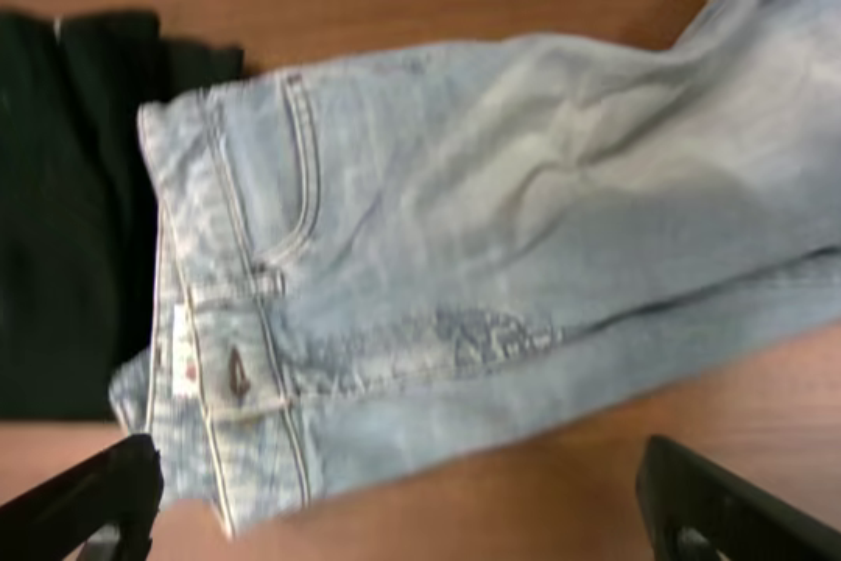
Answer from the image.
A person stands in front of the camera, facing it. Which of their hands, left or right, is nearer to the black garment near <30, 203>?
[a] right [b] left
a

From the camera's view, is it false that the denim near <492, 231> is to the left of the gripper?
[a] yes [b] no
a

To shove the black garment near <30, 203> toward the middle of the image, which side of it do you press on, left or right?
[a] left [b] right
a

